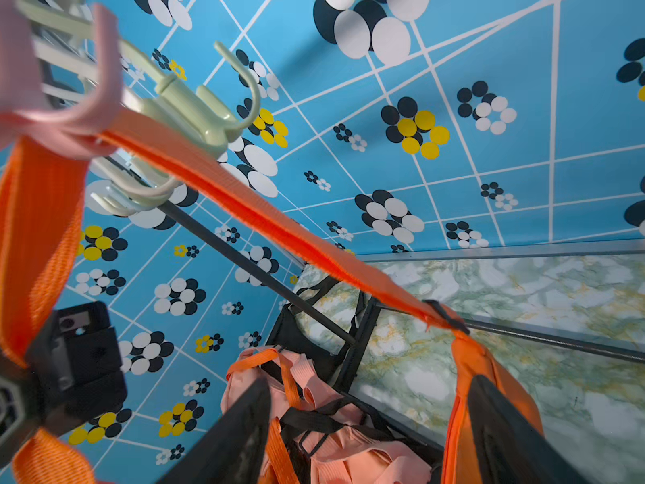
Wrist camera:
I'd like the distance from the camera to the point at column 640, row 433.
The distance between the lens and the point at column 640, row 433 is 25.1 cm.
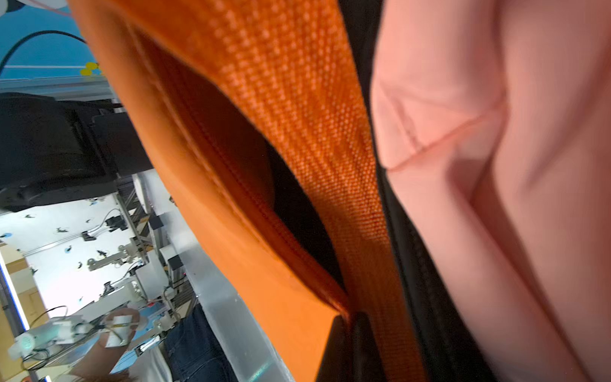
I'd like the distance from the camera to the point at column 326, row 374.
The distance between the lens and the point at column 326, row 374 is 6.5 cm.
